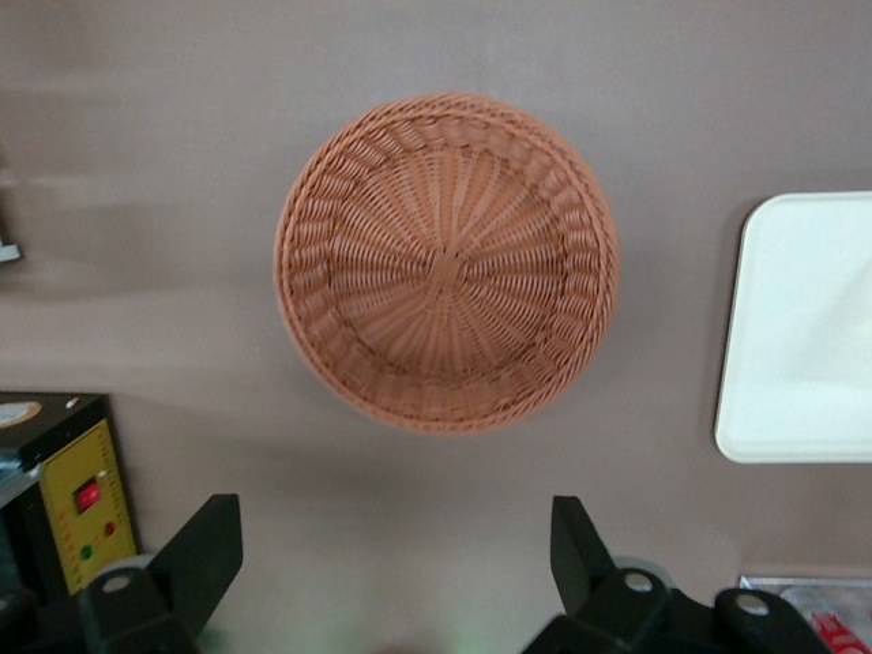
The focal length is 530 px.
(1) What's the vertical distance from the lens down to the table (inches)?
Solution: 19.7 inches.
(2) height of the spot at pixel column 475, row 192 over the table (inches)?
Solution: 0.7 inches.
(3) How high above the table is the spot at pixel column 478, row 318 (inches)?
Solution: 0.7 inches.
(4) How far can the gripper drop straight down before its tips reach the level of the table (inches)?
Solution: 14.3 inches.
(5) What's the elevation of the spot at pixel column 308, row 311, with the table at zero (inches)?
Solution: 1.6 inches.
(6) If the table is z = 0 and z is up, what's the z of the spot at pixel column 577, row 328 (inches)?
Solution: 1.8 inches.
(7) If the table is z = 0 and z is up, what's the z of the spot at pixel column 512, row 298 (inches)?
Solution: 0.7 inches.
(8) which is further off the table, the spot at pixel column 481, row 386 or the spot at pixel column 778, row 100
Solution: The spot at pixel column 481, row 386.
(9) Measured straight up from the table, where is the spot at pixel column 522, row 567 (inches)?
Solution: 0.0 inches.
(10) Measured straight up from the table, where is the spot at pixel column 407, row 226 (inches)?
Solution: 0.7 inches.
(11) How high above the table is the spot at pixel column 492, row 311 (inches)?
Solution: 0.7 inches.
